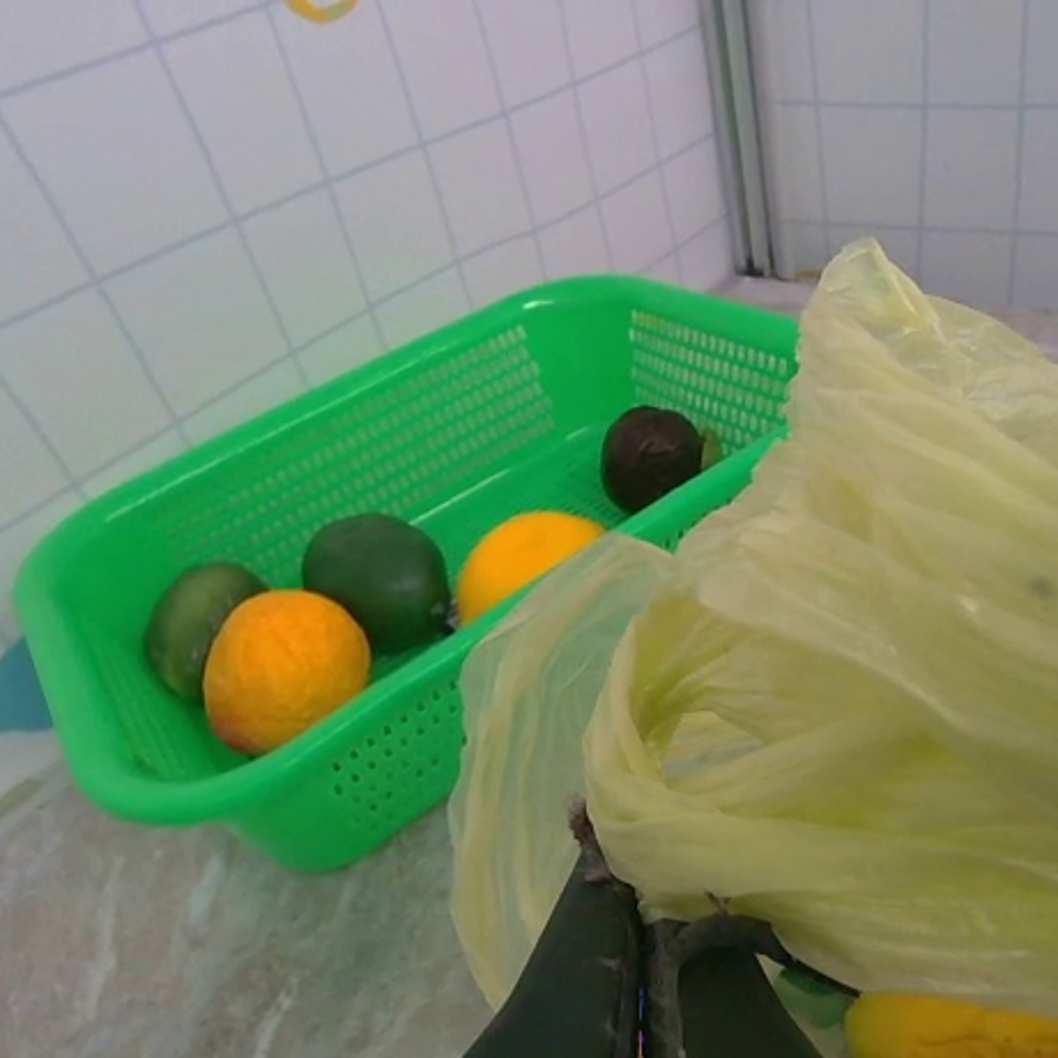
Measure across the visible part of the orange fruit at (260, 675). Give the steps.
Real size ≈ 7.0 cm
Endpoints: (208, 710), (348, 617)
Size in the image = √((348 − 208)² + (710 − 617)²) = 168 px
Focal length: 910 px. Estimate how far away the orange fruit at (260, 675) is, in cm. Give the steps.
Distance from the camera = focal length × real size ÷ size in the image = 910 × 7.0 ÷ 168 = 37.9 cm
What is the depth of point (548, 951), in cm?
6.6
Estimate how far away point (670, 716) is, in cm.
9.6
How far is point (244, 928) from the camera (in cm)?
36.0
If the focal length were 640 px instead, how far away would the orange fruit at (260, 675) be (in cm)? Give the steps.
Distance from the camera = focal length × real size ÷ size in the image = 640 × 7.0 ÷ 168 = 26.7 cm
